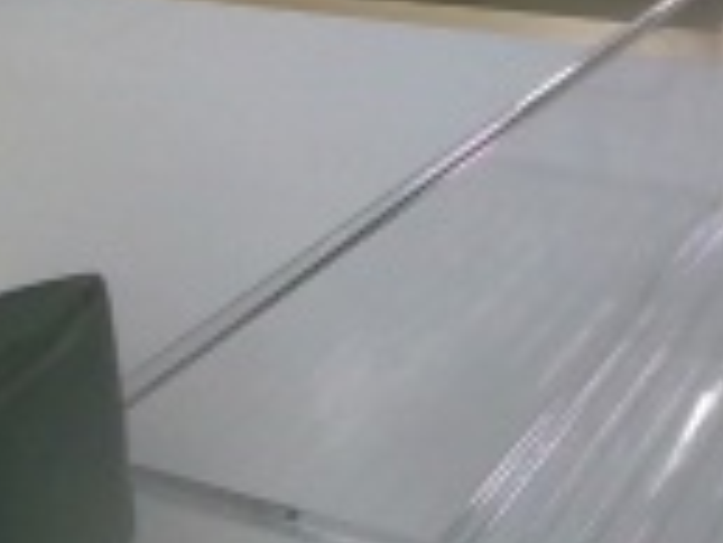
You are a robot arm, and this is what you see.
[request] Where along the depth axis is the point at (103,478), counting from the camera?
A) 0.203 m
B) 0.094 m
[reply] B
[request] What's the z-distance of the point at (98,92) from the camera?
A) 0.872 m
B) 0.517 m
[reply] B
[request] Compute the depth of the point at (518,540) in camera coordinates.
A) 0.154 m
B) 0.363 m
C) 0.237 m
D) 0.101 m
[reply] C
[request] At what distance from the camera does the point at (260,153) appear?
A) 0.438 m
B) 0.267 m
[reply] A
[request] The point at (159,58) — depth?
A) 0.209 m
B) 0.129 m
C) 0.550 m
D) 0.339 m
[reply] C
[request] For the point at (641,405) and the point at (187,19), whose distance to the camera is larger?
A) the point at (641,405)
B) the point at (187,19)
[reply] B
